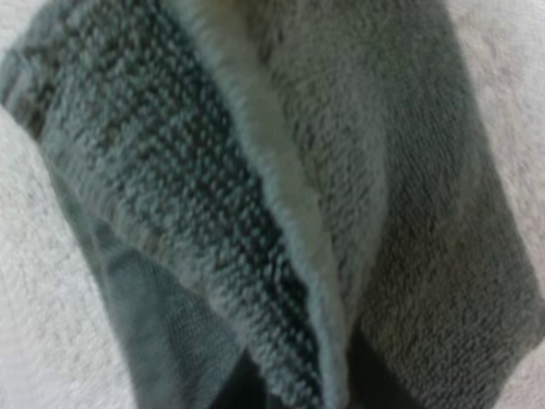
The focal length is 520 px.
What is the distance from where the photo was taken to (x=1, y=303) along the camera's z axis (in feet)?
0.502

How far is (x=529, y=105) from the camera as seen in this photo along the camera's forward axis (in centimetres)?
12.1

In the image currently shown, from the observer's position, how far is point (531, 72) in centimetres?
11.9

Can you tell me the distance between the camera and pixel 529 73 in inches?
4.70

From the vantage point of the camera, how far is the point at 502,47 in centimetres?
11.9

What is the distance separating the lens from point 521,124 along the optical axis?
0.123 metres

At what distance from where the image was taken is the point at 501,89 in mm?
121

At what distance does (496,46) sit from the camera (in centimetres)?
11.9

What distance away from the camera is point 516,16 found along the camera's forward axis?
0.116 meters
